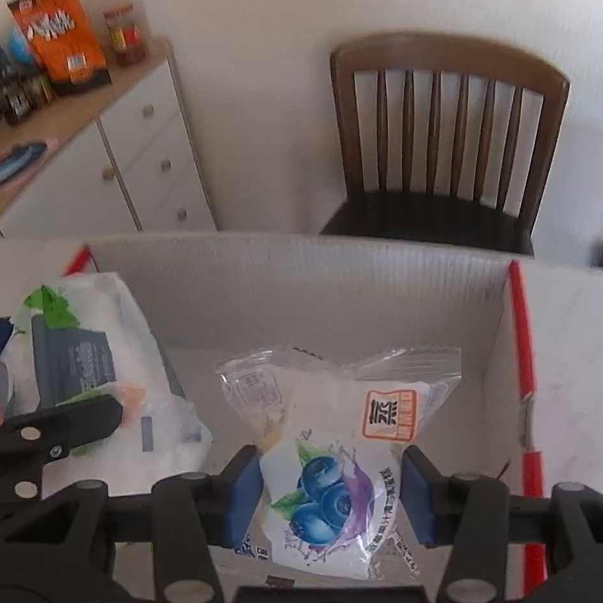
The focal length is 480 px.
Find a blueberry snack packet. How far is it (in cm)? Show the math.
Position in the image: (336, 431)
Edge pixels: (337, 576), (338, 367)
Size in pixels = √((338 - 337)² + (576 - 367)²) = 209 px
Actual size ≈ 6.5 cm
Depth = focal length × actual size / size in pixels = 480 × 6.5 / 209 = 14.9 cm
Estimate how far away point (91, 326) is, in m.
0.196
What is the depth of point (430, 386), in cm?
14.6
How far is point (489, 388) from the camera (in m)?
0.285
